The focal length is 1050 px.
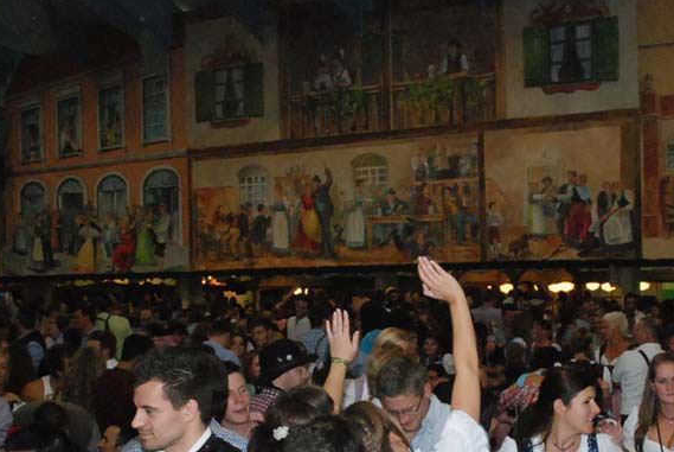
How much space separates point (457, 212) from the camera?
19825mm

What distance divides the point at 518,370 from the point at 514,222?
11.1 meters

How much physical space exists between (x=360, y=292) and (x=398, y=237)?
1321 millimetres

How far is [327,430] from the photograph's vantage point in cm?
296

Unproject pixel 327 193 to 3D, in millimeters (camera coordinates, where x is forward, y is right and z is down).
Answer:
(21407, -169, -627)

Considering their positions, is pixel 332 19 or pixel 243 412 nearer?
pixel 243 412

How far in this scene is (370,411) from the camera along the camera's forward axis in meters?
3.60

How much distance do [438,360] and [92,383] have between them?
11.8 ft

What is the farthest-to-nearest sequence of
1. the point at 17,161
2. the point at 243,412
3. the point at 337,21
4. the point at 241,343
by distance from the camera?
the point at 17,161
the point at 337,21
the point at 241,343
the point at 243,412

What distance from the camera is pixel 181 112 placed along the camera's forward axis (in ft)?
76.9

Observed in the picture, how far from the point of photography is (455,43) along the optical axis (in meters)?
20.0

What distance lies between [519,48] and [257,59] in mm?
5772

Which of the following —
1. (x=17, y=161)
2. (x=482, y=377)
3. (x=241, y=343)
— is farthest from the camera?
(x=17, y=161)

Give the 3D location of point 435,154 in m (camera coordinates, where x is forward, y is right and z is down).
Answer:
(20.14, 1.88, -1.34)

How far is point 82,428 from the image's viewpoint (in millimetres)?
5615

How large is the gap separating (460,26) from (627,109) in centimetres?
370

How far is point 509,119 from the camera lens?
19351 millimetres

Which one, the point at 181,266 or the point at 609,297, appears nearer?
the point at 609,297

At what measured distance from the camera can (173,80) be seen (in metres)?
23.6

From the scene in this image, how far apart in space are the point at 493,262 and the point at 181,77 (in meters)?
8.44

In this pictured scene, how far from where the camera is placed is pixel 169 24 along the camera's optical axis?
23176 millimetres

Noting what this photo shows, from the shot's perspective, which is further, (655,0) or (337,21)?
(337,21)

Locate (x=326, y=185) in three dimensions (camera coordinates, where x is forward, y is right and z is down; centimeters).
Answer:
(2144, -19, -79)
